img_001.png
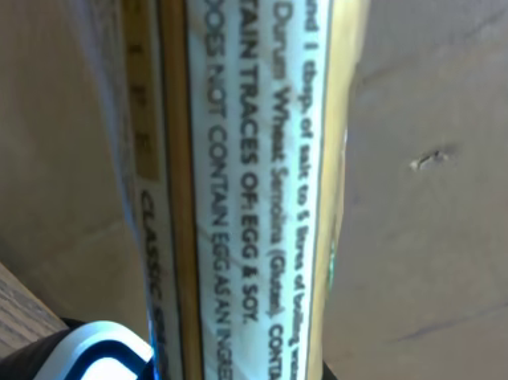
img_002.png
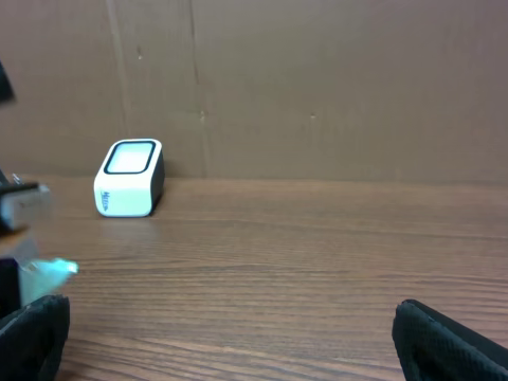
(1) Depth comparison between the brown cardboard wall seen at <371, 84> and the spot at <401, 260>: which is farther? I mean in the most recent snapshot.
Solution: brown cardboard wall seen at <371, 84>
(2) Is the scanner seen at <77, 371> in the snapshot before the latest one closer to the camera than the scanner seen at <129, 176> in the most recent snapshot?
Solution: Yep.
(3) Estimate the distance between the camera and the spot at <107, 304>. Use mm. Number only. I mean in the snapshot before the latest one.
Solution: 260
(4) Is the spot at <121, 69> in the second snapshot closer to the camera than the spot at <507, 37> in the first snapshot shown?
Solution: Nope.
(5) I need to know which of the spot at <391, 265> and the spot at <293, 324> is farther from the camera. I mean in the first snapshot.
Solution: spot at <391, 265>
